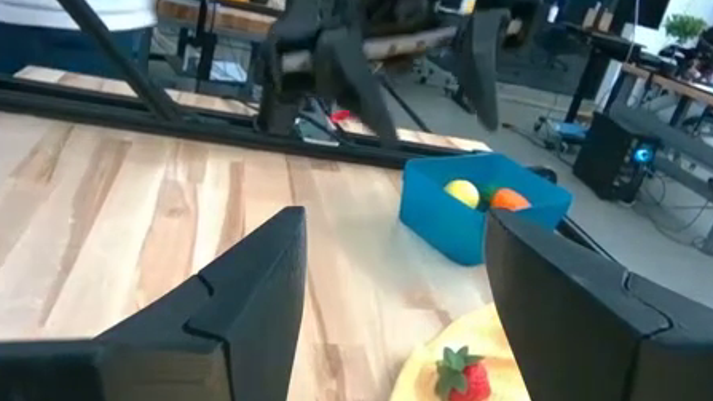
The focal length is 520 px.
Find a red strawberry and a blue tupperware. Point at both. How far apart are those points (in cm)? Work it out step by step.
Red strawberry: pixel (463, 381), depth: about 34.1 cm
Blue tupperware: pixel (449, 222), depth: about 53.4 cm
Difference in the image plane: about 7.8 cm
Depth difference = 53.4 - 34.1 = 19.3 cm
Total distance = sqrt(difference in the image plane^2 + depth difference^2) = sqrt(7.8^2 + 19.3^2) = 20.8 cm
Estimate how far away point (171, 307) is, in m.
0.064
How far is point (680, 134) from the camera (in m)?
3.311
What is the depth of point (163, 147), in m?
0.609
